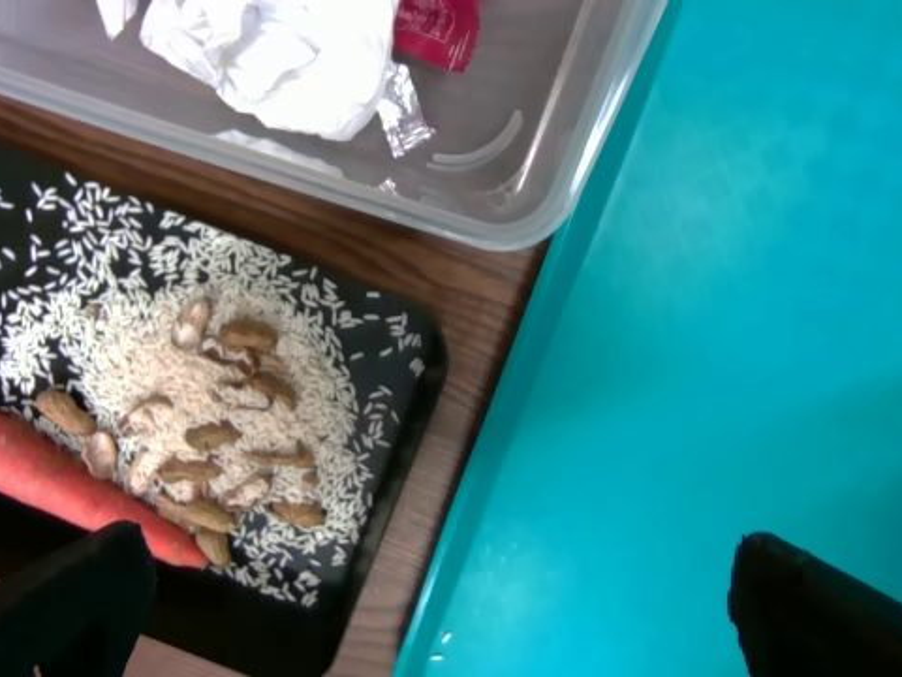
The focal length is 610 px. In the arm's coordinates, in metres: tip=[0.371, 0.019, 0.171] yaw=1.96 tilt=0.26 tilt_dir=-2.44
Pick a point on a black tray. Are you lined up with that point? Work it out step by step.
Black tray: pixel (264, 636)
Going straight down, the gripper lands at: (476, 334)
Error right in the picture ~ -0.098 m
Error up in the picture ~ -0.150 m
Picture right, in the arm's axes = (cos(yaw), sin(yaw)) = (cos(1.96), sin(1.96)) = (-0.379, 0.925)
Picture up, in the arm's axes = (-sin(yaw), cos(yaw)) = (-0.925, -0.379)
Move = error right * picture right + error up * picture up = -0.098 * (-0.379, 0.925) + (-0.150) * (-0.925, -0.379) = (0.176, -0.034) m
Goal = tip + move = (0.371, 0.019) + (0.176, -0.034) = (0.547, -0.015) m
Length of the move = sqrt(0.176**2 + (-0.034)**2) = 0.179 m
Lined up (within 0.02 m)? 0.179 >= 0.02, so no
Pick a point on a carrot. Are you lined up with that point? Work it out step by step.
Carrot: pixel (0, 452)
Going straight down, the gripper lands at: (476, 334)
Error right in the picture ~ -0.216 m
Error up in the picture ~ -0.058 m
Picture right, in the arm's axes = (cos(yaw), sin(yaw)) = (cos(1.96), sin(1.96)) = (-0.379, 0.925)
Picture up, in the arm's axes = (-sin(yaw), cos(yaw)) = (-0.925, -0.379)
Move = error right * picture right + error up * picture up = -0.216 * (-0.379, 0.925) + (-0.058) * (-0.925, -0.379) = (0.136, -0.178) m
Goal = tip + move = (0.371, 0.019) + (0.136, -0.178) = (0.507, -0.159) m
Length of the move = sqrt(0.136**2 + (-0.178)**2) = 0.224 m
Lined up (within 0.02 m)? 0.224 >= 0.02, so no
